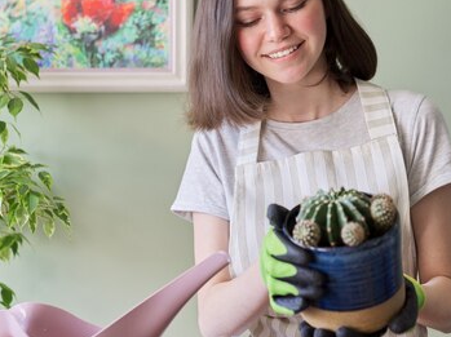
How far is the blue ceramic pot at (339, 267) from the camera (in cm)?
77.5
